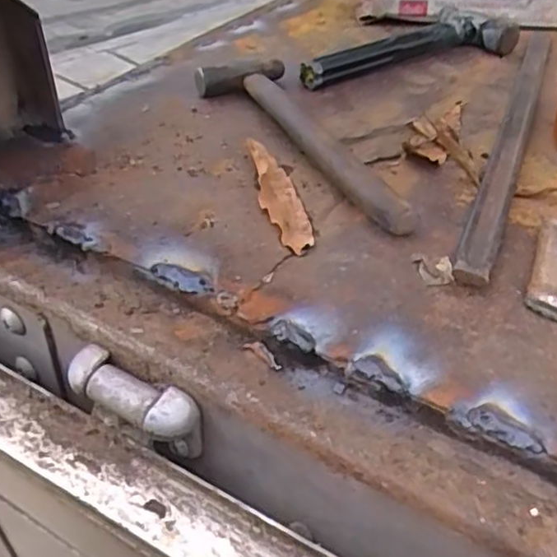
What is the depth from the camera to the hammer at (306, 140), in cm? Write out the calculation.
Edges: (198, 67), (415, 225)
True size across the view ≈ 21.6 cm
Size in the image = √((415 - 198)² + (225 - 67)²) = 268 px
Focal length ≈ 630 px
Distance = focal length · true size / size in the image = 630 · 21.6 / 268 = 50.8 cm
